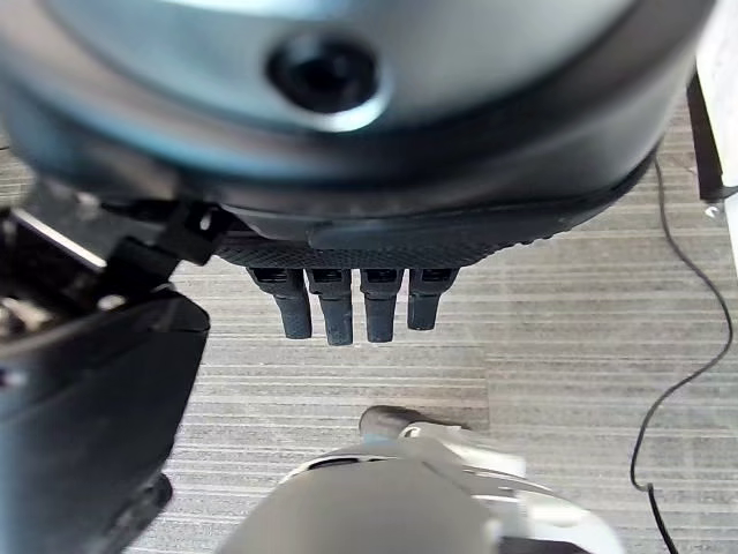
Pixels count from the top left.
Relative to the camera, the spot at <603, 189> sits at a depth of 6.8 centimetres.
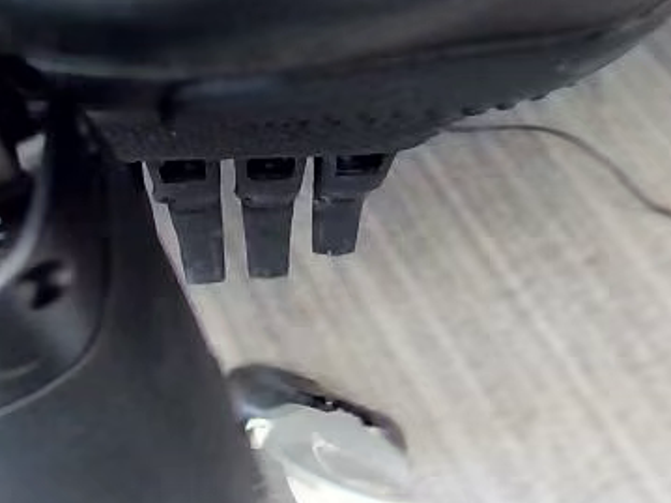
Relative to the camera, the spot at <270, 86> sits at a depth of 6.4 centimetres.
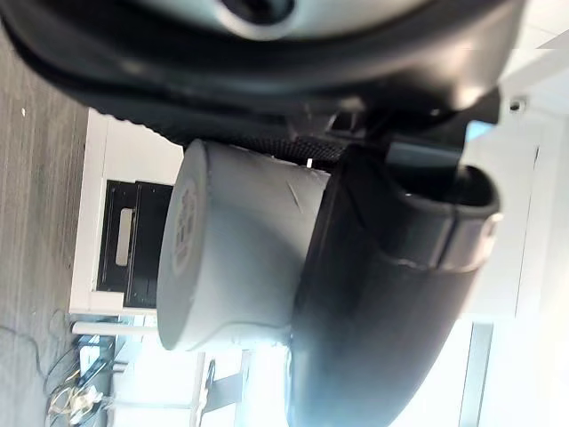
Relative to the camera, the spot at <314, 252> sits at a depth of 7.1 centimetres.
